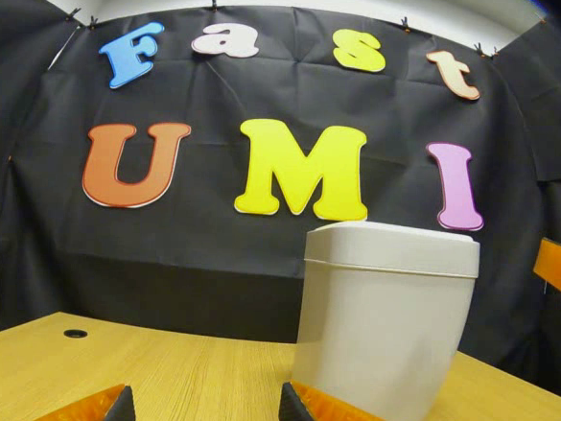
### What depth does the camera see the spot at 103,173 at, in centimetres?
67.7 centimetres.

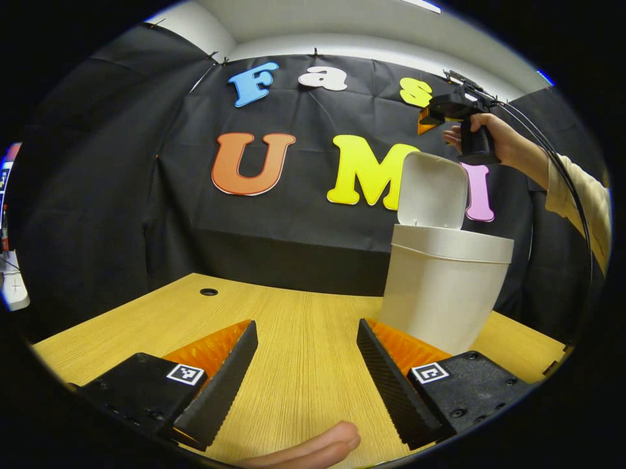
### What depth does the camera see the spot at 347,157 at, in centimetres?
65.4 centimetres.

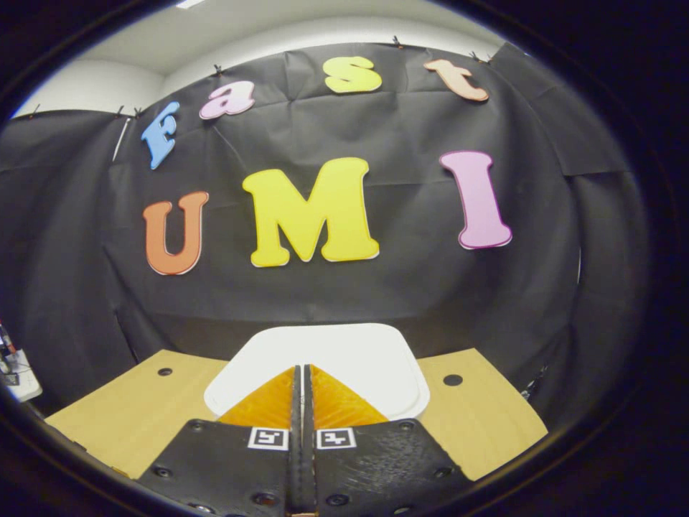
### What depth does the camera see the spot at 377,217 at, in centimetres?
57.9 centimetres.

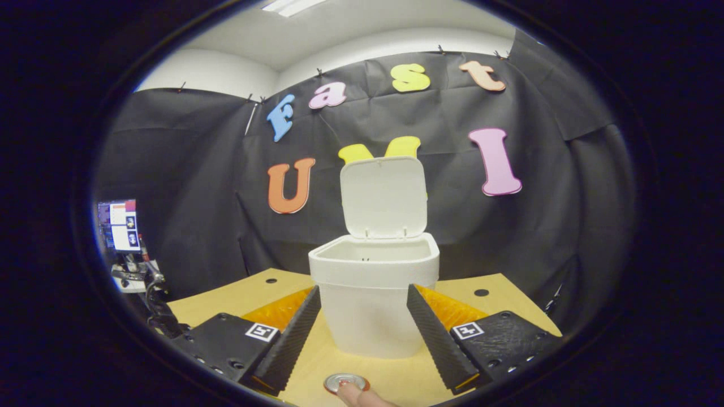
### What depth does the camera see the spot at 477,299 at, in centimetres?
43.2 centimetres.

